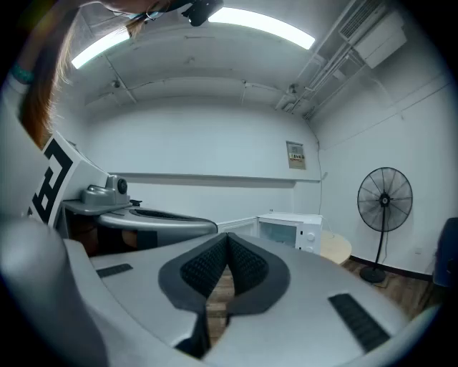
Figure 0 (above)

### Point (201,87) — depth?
It's about 5.2 ft away.

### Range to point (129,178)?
Depth: 5.0 ft.

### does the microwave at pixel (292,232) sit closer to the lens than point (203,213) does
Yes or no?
yes

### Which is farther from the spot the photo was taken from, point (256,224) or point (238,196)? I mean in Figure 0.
That's point (238,196).

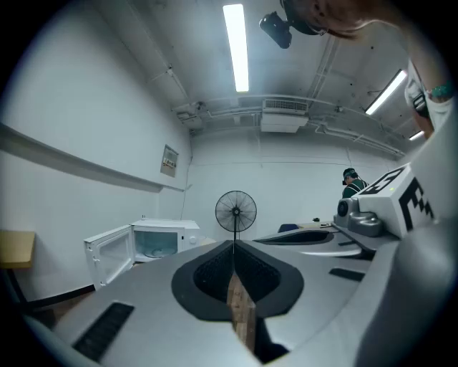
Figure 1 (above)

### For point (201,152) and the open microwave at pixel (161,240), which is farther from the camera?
Probably point (201,152).

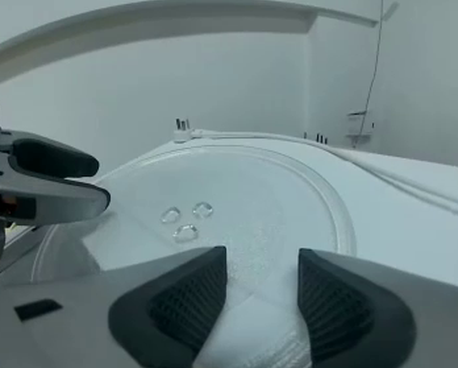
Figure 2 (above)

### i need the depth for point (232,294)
It's about 0.4 ft away.

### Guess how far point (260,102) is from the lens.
About 4.0 ft.

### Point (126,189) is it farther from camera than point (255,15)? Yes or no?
no

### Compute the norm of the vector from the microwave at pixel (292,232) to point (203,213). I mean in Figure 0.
Looks like 4.2 ft.

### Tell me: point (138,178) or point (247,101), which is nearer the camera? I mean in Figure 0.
Point (138,178) is closer to the camera.

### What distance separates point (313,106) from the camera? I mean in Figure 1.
It's roughly 5.7 ft from the lens.

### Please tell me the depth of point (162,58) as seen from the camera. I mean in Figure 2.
The camera is 3.0 ft from point (162,58).

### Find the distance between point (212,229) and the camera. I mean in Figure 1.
About 7.3 ft.

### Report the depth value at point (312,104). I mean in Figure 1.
5.5 ft or so.

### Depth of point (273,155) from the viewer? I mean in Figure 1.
That's 7.8 ft.

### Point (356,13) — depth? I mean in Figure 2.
Close to 3.0 ft.

